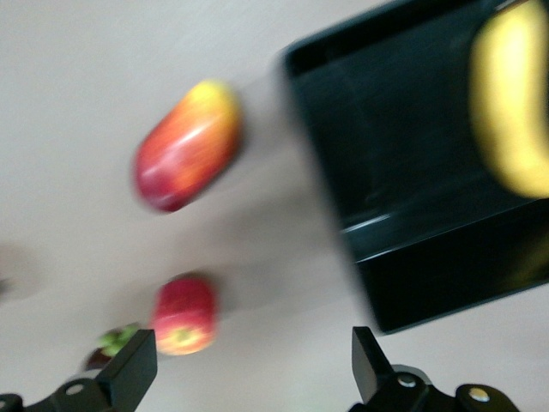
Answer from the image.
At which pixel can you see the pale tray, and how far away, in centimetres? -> I can't answer that: there isn't a pale tray in the photo.
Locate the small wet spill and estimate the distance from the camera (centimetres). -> I'd need a view that shows the small wet spill, and this one doesn't.
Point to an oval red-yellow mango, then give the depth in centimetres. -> (187, 146), 25.6 centimeters
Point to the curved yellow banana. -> (515, 103)
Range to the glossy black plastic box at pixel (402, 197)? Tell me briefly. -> 33.8 centimeters, roughly.
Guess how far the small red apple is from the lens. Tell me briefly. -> The small red apple sits about 30.3 centimeters away.
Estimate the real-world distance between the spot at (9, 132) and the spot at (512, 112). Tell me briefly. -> roughly 43.8 centimeters
